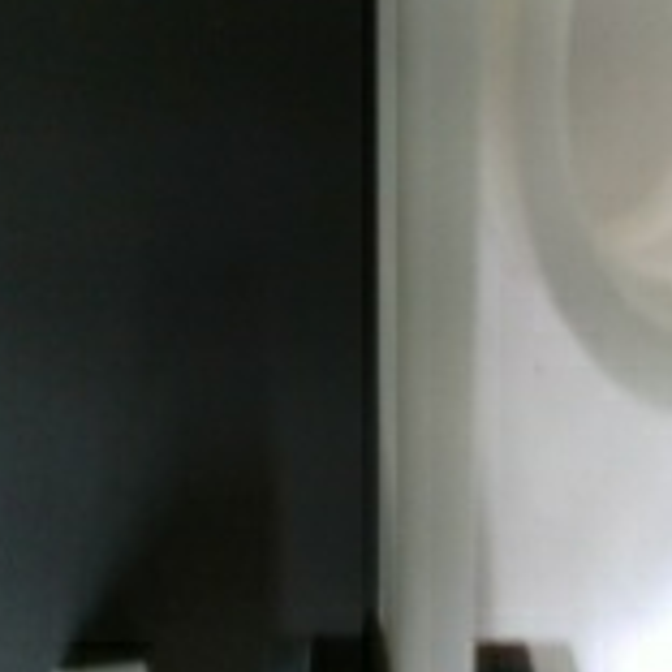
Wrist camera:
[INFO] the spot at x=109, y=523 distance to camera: 15 cm
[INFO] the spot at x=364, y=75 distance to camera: 13 cm
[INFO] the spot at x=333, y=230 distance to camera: 14 cm
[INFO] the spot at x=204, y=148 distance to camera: 14 cm
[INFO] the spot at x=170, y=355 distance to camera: 15 cm
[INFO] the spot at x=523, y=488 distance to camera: 13 cm
